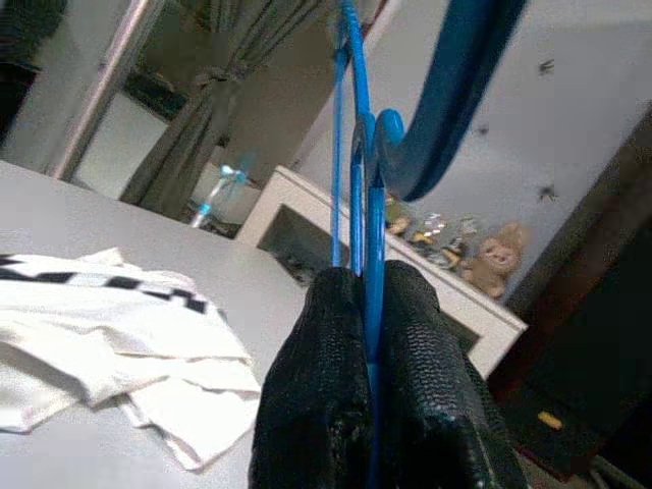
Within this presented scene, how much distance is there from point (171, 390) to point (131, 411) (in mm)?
33

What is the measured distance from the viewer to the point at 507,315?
38.89 inches

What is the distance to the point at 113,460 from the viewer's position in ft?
0.892

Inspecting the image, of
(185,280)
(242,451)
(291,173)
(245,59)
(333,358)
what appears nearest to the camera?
(333,358)

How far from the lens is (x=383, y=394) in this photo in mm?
65

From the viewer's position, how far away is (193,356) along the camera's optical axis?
363 mm

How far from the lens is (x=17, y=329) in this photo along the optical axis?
10.79 inches

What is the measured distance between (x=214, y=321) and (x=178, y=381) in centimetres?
7.3

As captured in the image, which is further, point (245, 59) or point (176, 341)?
point (245, 59)

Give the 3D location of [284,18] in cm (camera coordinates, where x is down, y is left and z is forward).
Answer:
(-75.0, 13.5, 138.2)

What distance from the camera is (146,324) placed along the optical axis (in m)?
0.343

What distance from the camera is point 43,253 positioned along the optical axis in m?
0.448

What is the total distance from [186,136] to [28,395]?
1303 millimetres

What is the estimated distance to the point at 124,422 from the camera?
1.002ft

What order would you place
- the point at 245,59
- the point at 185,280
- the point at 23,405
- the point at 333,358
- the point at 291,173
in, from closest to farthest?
the point at 333,358
the point at 23,405
the point at 185,280
the point at 291,173
the point at 245,59

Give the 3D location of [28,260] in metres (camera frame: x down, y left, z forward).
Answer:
(0.017, 0.264, 0.364)

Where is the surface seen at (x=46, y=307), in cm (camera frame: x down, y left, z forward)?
(4.9, 20.6, 30.3)

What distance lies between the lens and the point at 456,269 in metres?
1.305

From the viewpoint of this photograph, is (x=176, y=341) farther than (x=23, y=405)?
Yes

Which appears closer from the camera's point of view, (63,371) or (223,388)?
(63,371)

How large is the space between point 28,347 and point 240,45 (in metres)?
1.373

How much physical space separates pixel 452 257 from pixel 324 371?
1320 millimetres

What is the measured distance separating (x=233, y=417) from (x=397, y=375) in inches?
14.10
